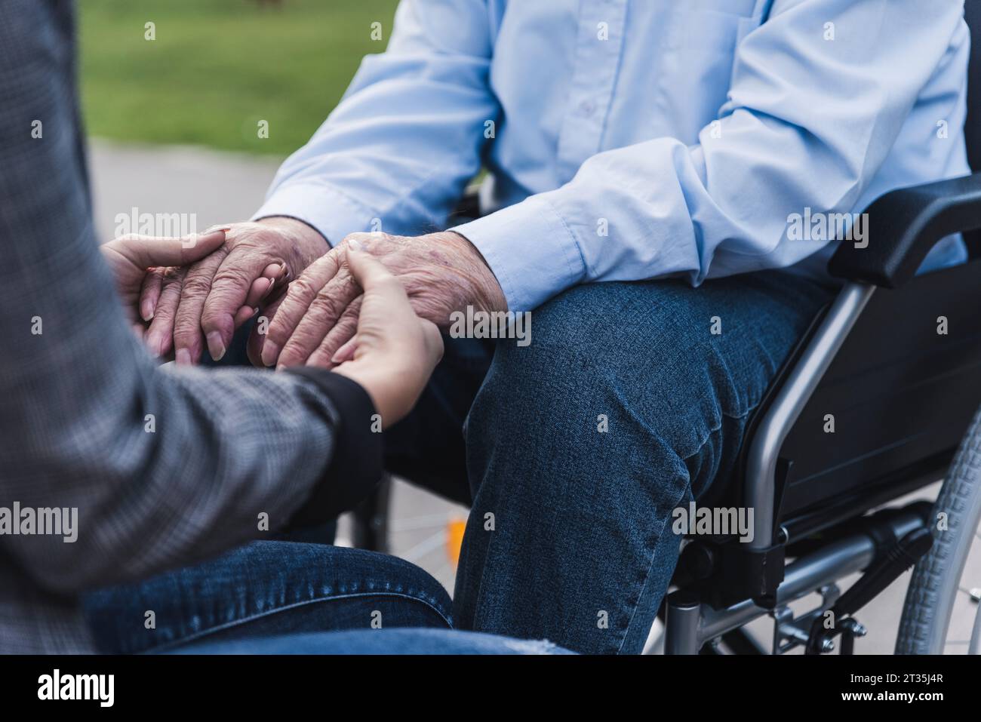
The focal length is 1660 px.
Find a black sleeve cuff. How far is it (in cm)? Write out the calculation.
Pixel: (347, 450)
Endpoints: (336, 517), (347, 378)
Size in the image = sqrt((347 - 336)^2 + (517 - 378)^2) = 139 px
Physical size ≈ 11.0 cm
Distance = focal length * physical size / size in the image = 1660 * 11.0 / 139 = 131.4 cm
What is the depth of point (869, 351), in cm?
179.7
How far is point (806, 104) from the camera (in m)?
1.781
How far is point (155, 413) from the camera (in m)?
1.188
